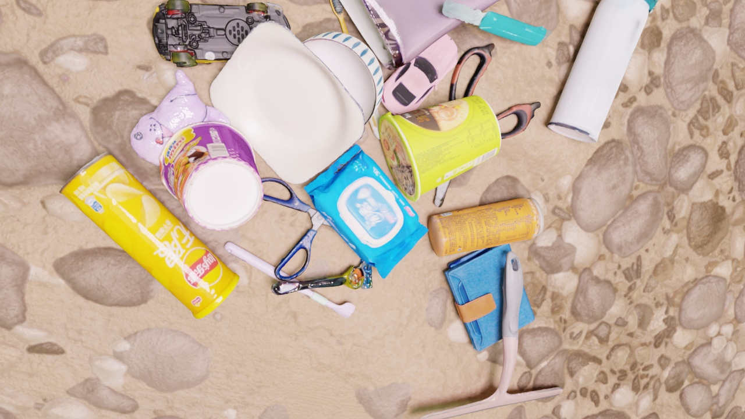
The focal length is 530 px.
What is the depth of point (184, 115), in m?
0.607
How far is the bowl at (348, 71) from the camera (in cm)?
63.2
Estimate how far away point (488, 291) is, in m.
0.732
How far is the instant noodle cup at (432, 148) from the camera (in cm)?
65.4
